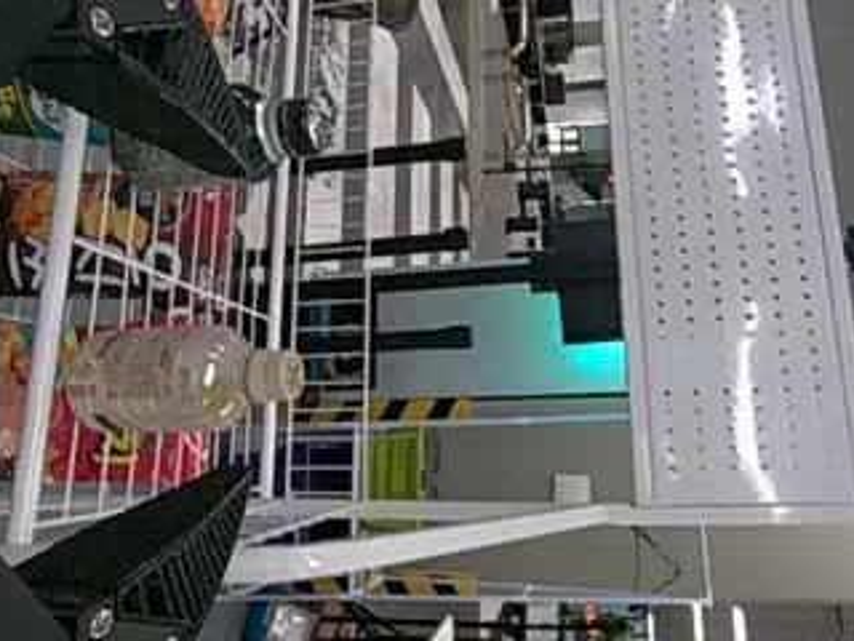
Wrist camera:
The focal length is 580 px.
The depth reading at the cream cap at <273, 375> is 329 millimeters.
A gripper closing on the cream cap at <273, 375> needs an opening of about 34 millimeters.
